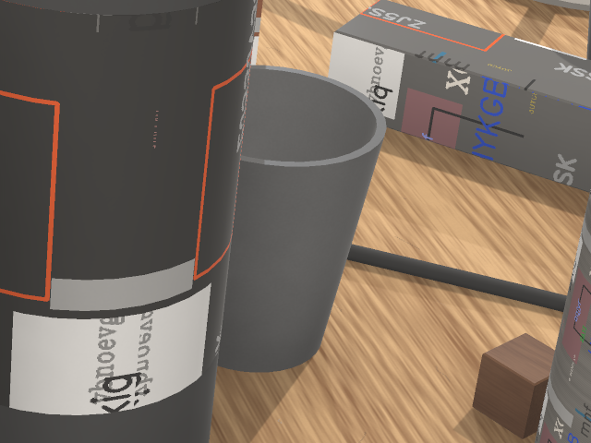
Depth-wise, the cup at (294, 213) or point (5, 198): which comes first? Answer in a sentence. Weighing the cup at (294, 213) against point (5, 198) for camera distance, the nearer is point (5, 198).
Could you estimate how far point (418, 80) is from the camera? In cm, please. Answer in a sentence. Measured from the camera, point (418, 80) is 71.9 centimeters away.
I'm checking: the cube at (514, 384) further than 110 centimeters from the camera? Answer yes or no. no
